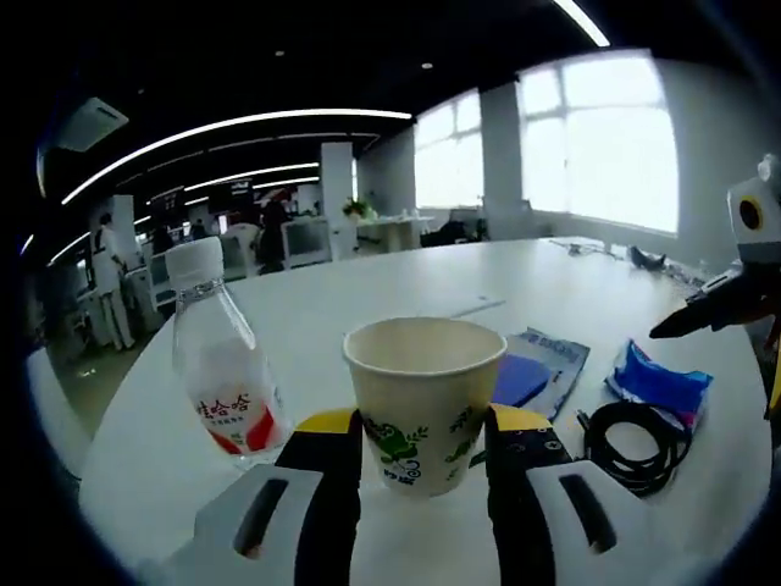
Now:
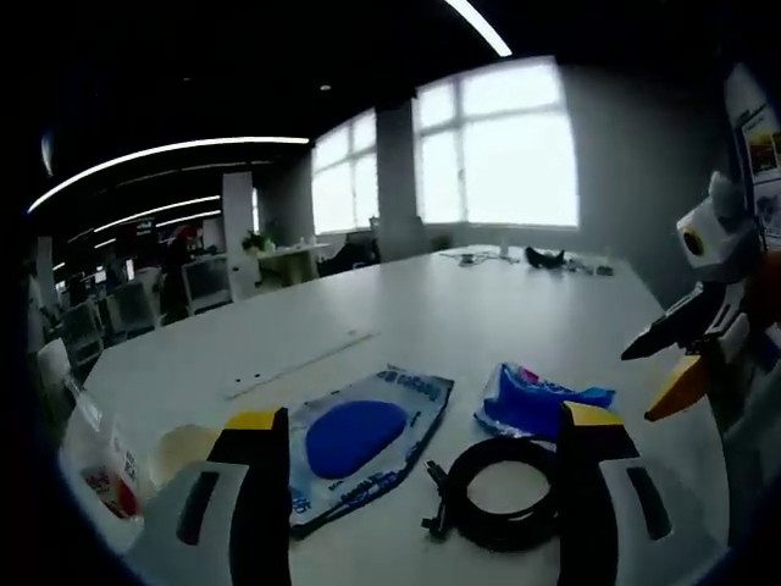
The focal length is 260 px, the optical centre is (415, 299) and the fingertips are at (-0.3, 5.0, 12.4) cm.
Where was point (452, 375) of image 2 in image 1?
[586, 343]
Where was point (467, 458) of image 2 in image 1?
[603, 413]
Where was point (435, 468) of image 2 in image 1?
[583, 415]
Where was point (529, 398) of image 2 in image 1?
[648, 372]
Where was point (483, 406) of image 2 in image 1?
[613, 373]
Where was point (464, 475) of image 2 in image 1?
[601, 426]
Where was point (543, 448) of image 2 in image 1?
[658, 415]
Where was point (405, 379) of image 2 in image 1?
[546, 342]
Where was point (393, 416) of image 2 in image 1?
[539, 372]
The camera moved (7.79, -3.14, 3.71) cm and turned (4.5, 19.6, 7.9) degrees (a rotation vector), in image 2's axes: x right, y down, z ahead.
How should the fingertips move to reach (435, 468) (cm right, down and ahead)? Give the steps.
Same point in image 1: (583, 415)
Lens distortion: too large to triangulate
Depth by eye: about 16.7 cm
Right of the camera: about 1.5 cm
Down from the camera: about 12.8 cm
From the fingertips = (right, down, depth) - fingertips = (1.5, 12.8, 16.7) - (-0.3, 5.0, 12.4) = (1.8, 7.8, 4.3) cm
Is that point where the fingertips would close? no
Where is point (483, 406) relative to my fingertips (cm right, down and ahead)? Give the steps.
Same point in image 1: (613, 373)
Lens distortion: significant, but it mostly cancels in the depth
With the camera's turn undone = (613, 373) rotated by (-4.5, -19.6, -7.9) degrees = (508, 362)
Disparity in y = 362 - 406 = -44 px
Pixels from centre = 362 - 299 = 63 px
Depth = (focal length * move down - pixels from centre * move ahead) / disparity = (260 * (-3.14) - 63 * 3.71) / (-44) = (-816.4 - 233.73) / (-44) = -1050.13 / (-44) = 23.9 cm
Right of the camera: about 6.8 cm
Down from the camera: about 10.8 cm
From the fingertips = (right, down, depth) - fingertips = (6.8, 10.8, 23.9) - (-0.3, 5.0, 12.4) = (7.1, 5.8, 11.5) cm
Is that point where the fingertips would close? no
